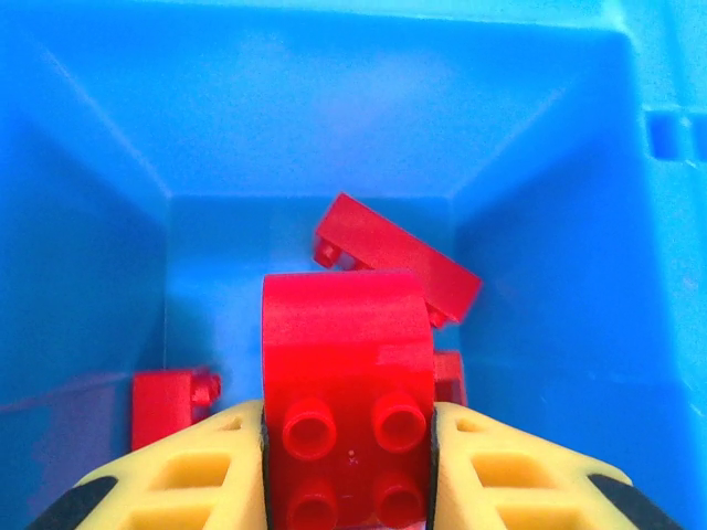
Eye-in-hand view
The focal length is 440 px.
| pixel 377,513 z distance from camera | 7.7 centimetres |
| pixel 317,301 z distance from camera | 8.2 centimetres |
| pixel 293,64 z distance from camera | 10.6 centimetres |
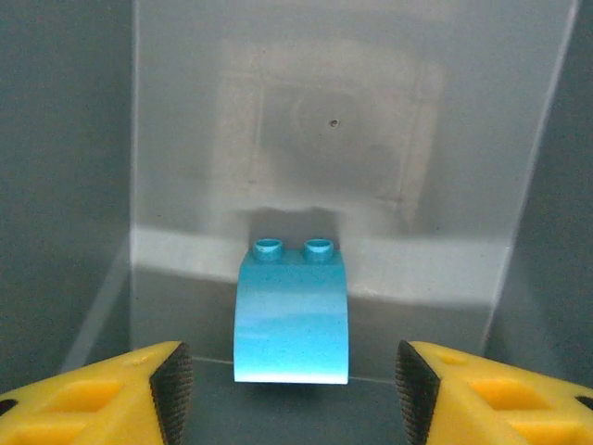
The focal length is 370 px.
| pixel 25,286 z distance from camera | 7.7 centimetres |
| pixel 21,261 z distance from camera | 7.5 centimetres |
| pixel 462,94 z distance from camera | 11.0 centimetres |
